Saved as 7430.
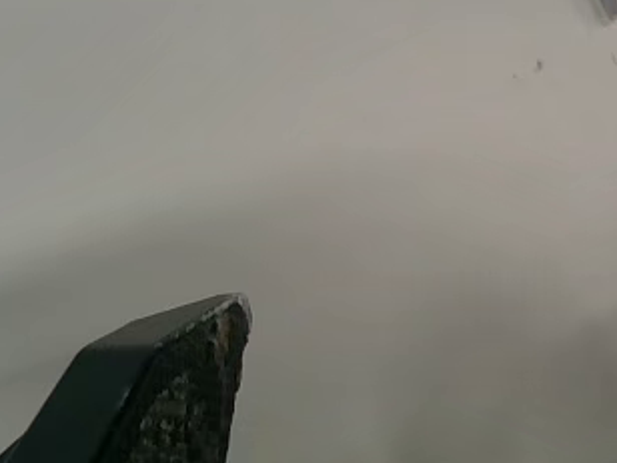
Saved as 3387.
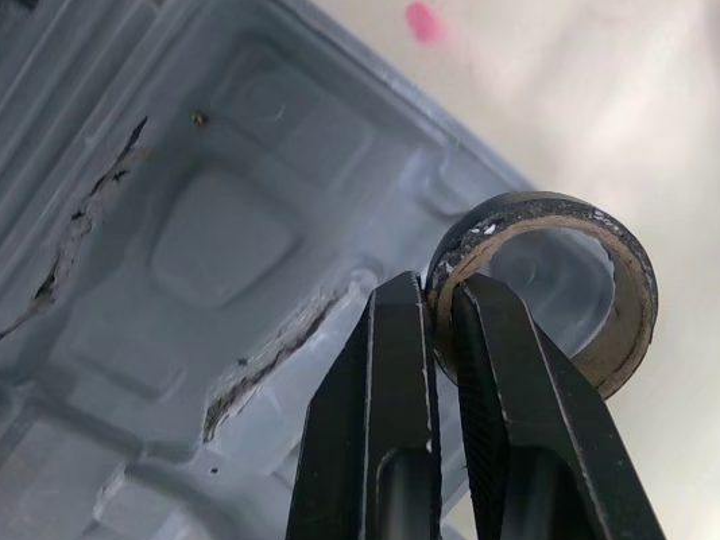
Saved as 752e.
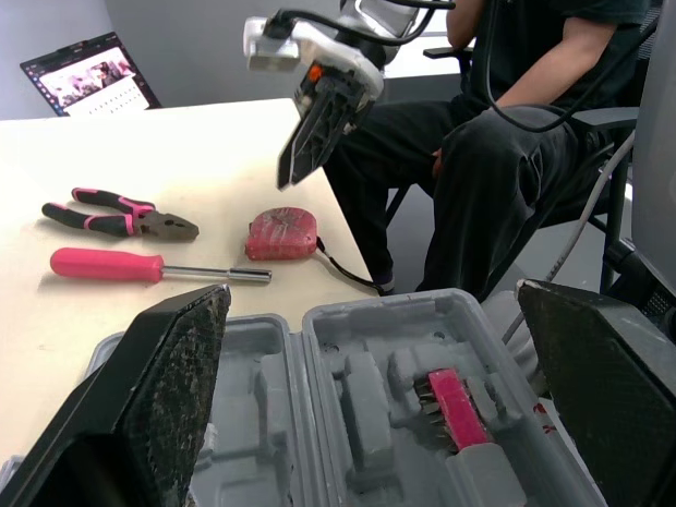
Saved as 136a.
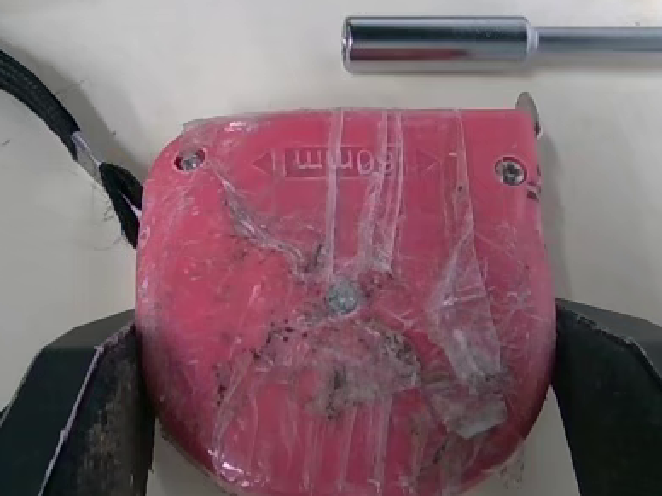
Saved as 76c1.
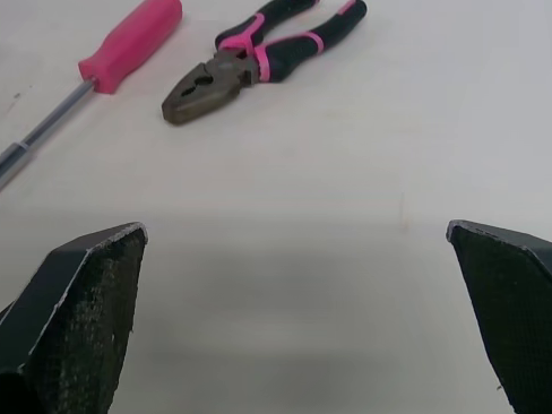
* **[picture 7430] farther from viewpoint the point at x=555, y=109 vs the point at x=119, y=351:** point at x=555, y=109
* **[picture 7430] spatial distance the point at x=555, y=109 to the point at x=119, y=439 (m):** 0.119
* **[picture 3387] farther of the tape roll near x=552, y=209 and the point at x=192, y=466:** point at x=192, y=466
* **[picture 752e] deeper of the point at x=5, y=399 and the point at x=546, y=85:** point at x=546, y=85
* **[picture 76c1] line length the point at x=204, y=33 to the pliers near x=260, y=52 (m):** 0.049
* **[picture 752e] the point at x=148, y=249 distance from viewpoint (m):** 0.362
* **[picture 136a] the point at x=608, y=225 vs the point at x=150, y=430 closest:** point at x=150, y=430
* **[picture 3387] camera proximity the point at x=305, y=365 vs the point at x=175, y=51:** point at x=175, y=51
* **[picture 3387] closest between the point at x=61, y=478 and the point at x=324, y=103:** point at x=324, y=103
